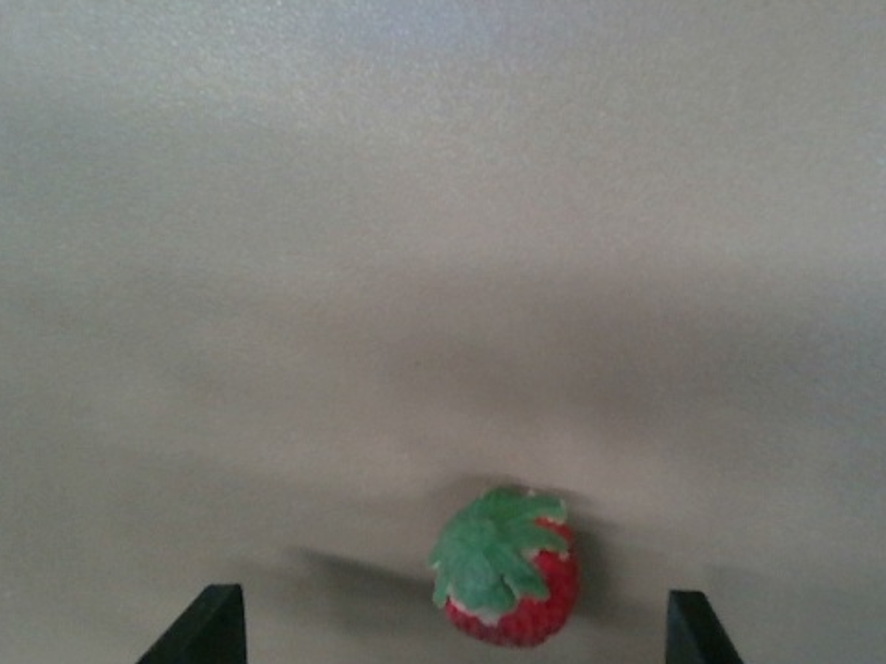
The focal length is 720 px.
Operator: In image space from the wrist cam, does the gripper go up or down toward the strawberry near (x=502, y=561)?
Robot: up
